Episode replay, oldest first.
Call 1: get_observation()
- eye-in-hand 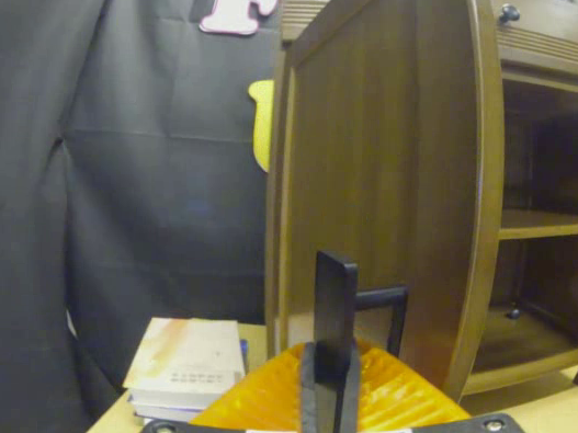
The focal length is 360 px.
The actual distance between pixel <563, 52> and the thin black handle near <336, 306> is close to 56 centimeters.
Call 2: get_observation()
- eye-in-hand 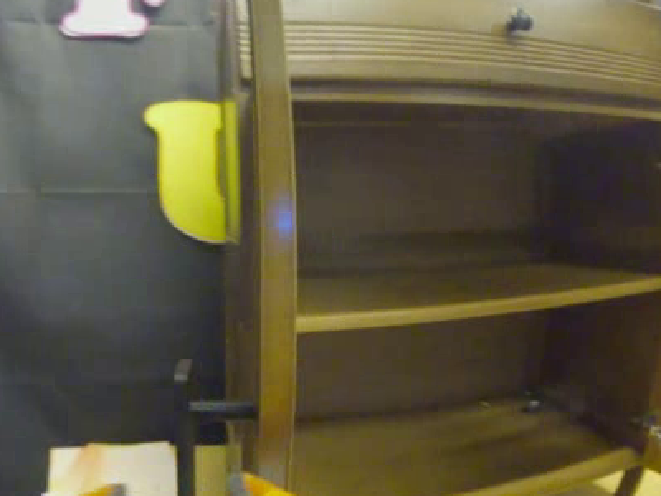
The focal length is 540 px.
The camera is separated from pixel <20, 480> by 87 centimeters.
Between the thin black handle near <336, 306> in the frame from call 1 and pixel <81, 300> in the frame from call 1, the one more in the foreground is the thin black handle near <336, 306> in the frame from call 1.
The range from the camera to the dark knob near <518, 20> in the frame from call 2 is 53 centimeters.
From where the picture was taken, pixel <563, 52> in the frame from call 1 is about 36 centimeters away.
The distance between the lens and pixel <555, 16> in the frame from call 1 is 35 centimeters.
